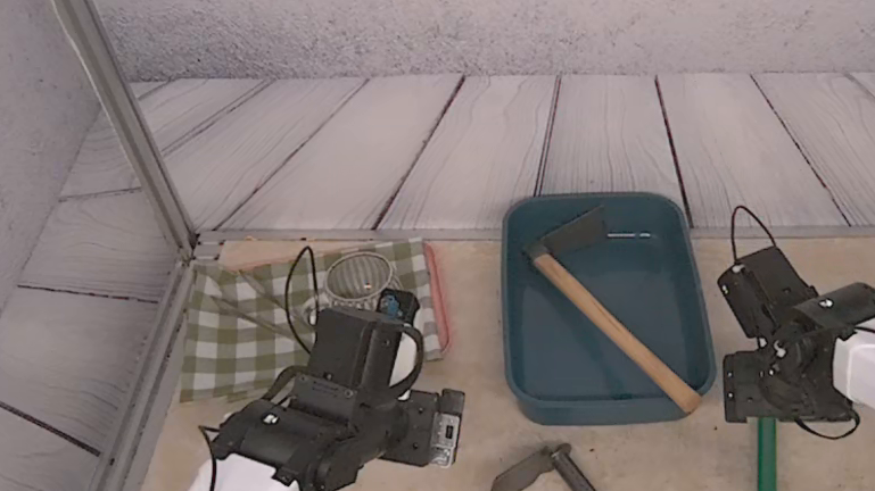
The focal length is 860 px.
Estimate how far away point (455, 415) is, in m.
0.75
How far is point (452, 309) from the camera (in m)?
1.15
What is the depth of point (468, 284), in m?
1.17
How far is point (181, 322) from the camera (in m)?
1.15
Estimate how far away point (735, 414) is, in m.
0.82
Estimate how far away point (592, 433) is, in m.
1.02
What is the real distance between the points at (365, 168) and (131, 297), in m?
0.35
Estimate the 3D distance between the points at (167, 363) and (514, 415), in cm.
47.0
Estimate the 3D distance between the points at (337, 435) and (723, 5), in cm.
70.7
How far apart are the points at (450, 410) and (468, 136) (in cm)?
50.0
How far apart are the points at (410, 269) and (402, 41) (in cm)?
30.7
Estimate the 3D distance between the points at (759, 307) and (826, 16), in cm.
46.7
